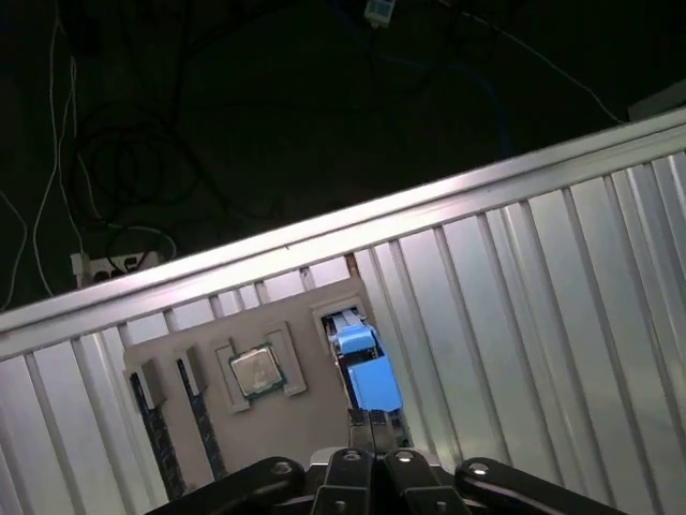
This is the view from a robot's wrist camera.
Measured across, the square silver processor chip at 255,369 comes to 1.3 inches.
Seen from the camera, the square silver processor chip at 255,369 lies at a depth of 13.3 inches.
